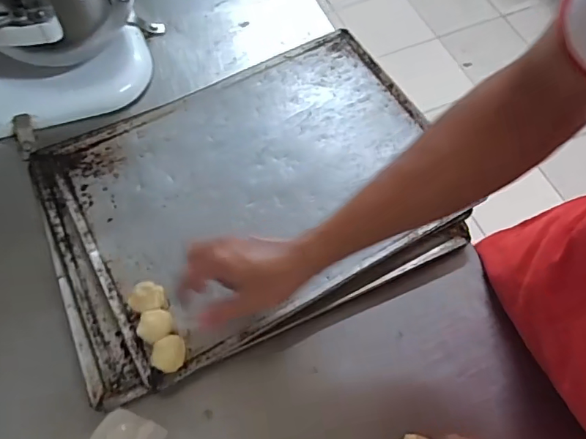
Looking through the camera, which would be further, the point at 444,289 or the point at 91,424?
the point at 444,289

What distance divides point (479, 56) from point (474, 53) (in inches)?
1.02

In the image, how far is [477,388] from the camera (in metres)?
0.514

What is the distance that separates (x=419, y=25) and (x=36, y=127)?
5.266ft

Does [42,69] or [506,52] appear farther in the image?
[506,52]

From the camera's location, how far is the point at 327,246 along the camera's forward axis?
1.424ft

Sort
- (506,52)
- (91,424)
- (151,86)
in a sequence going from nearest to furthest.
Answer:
(91,424) < (151,86) < (506,52)

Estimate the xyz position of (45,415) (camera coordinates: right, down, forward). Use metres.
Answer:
(-0.253, 0.200, 0.496)

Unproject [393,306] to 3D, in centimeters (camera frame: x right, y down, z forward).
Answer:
(11.5, 10.0, 55.5)

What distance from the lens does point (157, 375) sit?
490 millimetres

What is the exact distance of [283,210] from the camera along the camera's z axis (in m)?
0.585

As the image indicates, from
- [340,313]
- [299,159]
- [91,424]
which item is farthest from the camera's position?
[299,159]

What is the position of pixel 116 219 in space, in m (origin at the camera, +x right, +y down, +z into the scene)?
(-0.210, 0.000, 0.579)

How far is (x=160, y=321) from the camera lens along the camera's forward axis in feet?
1.652

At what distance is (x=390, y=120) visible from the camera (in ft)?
2.115

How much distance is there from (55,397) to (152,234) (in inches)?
7.85

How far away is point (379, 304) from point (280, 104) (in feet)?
0.979

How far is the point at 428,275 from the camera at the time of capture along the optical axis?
569 mm

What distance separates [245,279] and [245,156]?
0.759ft

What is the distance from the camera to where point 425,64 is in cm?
179.8

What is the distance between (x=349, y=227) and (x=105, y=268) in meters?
0.293

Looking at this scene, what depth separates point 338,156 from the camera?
625 mm

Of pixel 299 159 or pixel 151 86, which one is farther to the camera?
pixel 151 86
